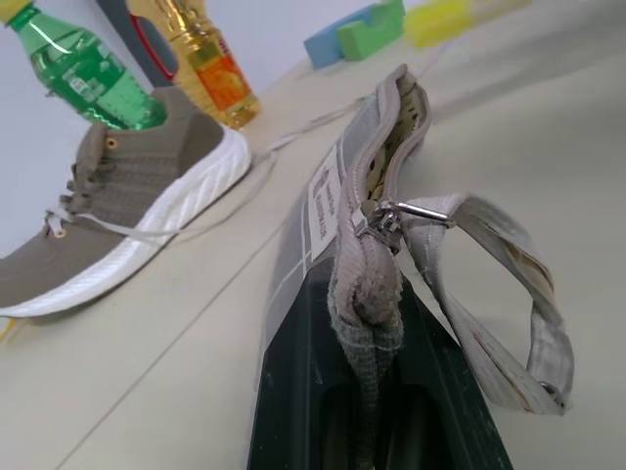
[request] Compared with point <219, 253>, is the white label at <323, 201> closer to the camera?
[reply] Yes.
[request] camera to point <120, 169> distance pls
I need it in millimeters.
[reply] Around 325 mm.
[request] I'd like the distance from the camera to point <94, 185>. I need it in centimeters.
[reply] Estimated at 31.7 cm.
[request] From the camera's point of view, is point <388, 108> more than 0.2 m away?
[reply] No.
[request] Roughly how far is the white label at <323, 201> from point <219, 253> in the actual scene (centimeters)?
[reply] Roughly 17.2 cm.
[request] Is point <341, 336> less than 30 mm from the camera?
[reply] No.
